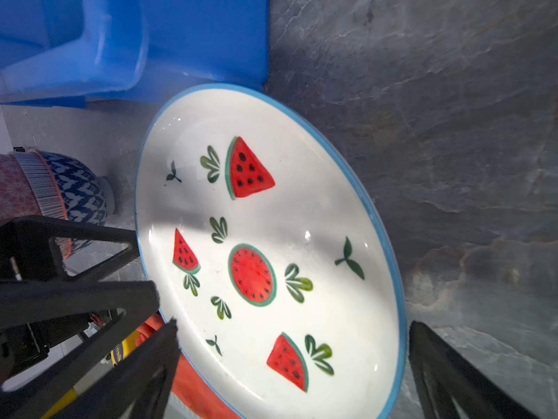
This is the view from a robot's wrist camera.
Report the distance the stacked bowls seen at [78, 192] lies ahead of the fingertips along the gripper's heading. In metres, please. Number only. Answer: 0.163
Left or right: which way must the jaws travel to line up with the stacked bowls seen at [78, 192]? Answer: left
